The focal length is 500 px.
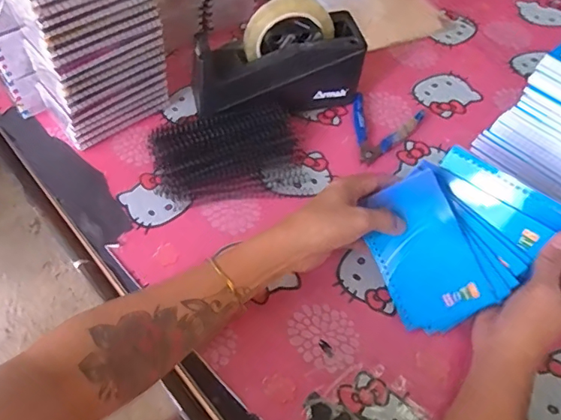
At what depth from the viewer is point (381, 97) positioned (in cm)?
69.1

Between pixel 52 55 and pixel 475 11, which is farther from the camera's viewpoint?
pixel 475 11

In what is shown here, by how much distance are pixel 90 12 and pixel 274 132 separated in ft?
0.773

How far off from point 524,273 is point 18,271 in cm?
142.9

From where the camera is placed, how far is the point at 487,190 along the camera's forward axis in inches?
19.50

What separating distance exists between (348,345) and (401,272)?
3.38 inches

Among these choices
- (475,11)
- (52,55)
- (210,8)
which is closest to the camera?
(52,55)

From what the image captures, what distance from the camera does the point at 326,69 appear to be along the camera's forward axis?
61.1cm

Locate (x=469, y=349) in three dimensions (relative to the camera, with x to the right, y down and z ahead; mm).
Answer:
(169, 128, 472)

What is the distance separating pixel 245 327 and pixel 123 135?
11.69 inches

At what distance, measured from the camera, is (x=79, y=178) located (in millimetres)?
567

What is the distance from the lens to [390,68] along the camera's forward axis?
2.377 feet

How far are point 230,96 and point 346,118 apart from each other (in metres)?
0.156

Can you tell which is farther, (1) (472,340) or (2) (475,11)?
(2) (475,11)

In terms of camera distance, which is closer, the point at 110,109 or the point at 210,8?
the point at 110,109

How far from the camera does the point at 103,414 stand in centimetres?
36.6

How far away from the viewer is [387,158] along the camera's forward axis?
615 millimetres

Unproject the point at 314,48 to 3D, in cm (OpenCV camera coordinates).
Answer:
(3.5, -18.6, 58.9)

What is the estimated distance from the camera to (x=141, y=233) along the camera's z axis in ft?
1.718

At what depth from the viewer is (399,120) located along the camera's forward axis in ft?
2.182

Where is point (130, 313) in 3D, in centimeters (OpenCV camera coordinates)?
(-12.0, 8.2, 37.8)

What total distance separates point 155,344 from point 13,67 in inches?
15.61

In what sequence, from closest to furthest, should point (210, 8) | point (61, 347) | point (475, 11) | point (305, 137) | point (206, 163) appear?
1. point (61, 347)
2. point (206, 163)
3. point (305, 137)
4. point (210, 8)
5. point (475, 11)
